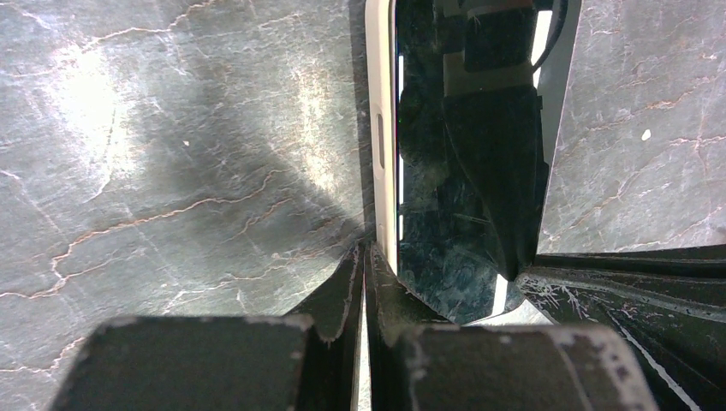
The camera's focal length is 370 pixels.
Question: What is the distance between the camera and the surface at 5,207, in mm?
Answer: 99

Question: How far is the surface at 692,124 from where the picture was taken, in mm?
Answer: 219

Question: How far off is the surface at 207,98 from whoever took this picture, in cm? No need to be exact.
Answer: 11

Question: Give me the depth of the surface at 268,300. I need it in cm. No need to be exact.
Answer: 14

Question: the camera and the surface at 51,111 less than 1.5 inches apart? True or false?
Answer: false

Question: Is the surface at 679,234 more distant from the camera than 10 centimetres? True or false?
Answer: true

